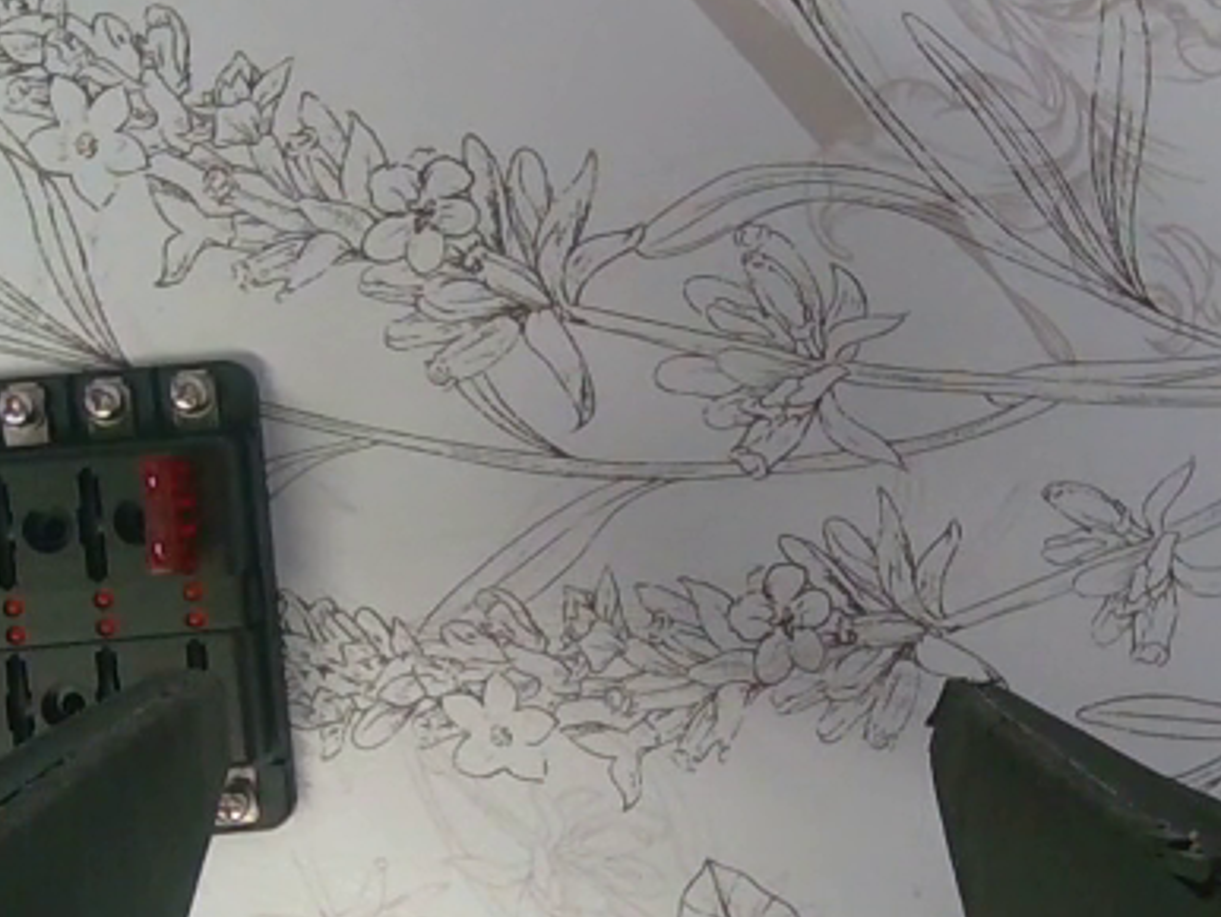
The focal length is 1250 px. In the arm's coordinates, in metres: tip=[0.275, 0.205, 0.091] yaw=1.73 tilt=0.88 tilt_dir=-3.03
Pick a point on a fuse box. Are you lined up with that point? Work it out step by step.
Fuse box: pixel (71, 535)
Where the gripper would land, going straight down: (544, 655)
Gap right in the picture ≈ -0.080 m
Gap up in the picture ≈ 0.022 m
Picture right, in the arm's axes = (cos(yaw), sin(yaw)) = (cos(1.73), sin(1.73)) = (-0.159, 0.987)
Picture up, in the arm's axes = (-sin(yaw), cos(yaw)) = (-0.987, -0.159)
Move = gap right · picture right + gap up · picture up = -0.080 · (-0.159, 0.987) + 0.022 · (-0.987, -0.159) = (-0.009, -0.082) m
Goal = tip + move = (0.275, 0.205) + (-0.009, -0.082) = (0.266, 0.123) m
Length of the move = √((-0.009)² + (-0.082)²) = 0.082 m
Lined up (within 0.02 m)? 0.082 ≥ 0.02, so no
